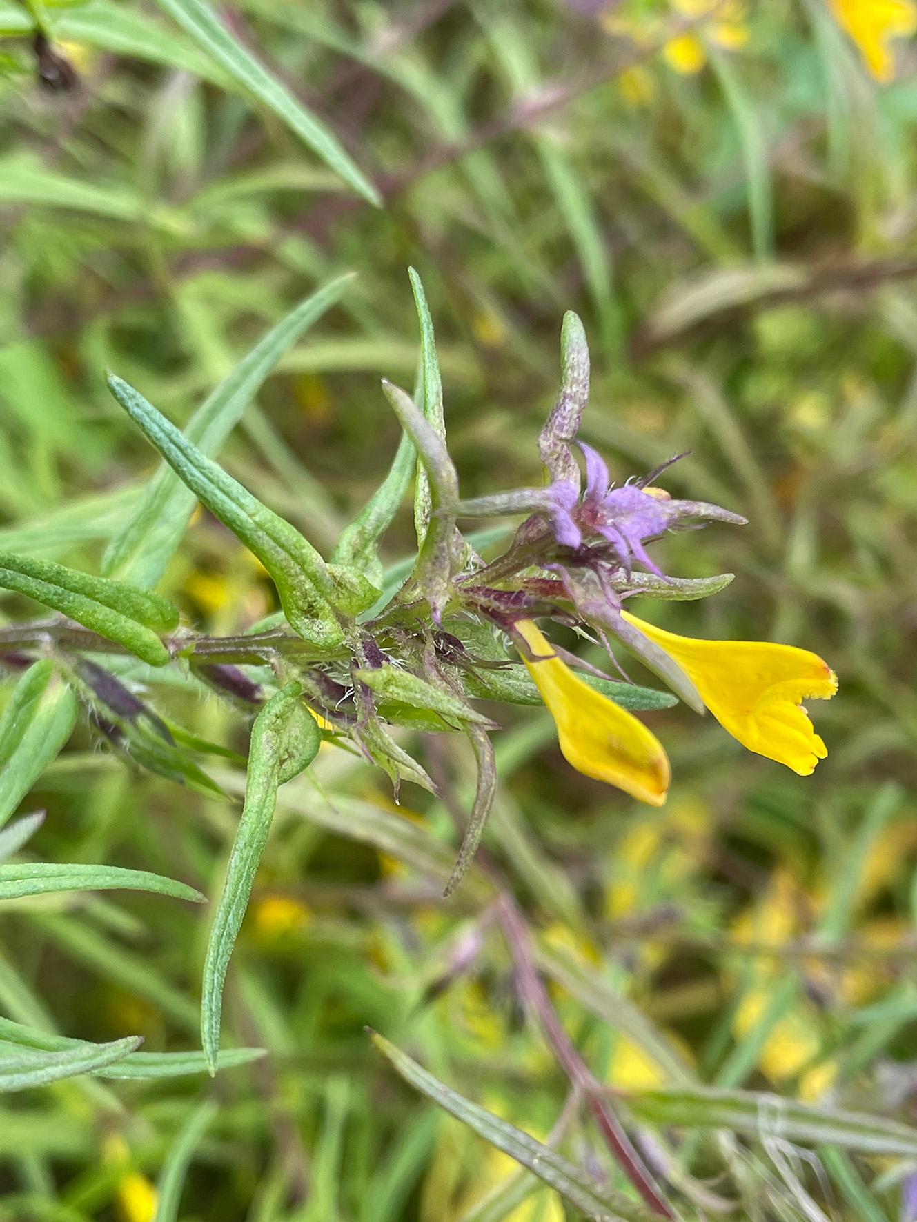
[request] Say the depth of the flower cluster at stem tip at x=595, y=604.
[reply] 9 centimetres.
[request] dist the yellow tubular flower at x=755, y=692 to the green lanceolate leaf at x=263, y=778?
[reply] 3 centimetres.
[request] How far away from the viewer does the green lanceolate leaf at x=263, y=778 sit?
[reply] 9 centimetres.
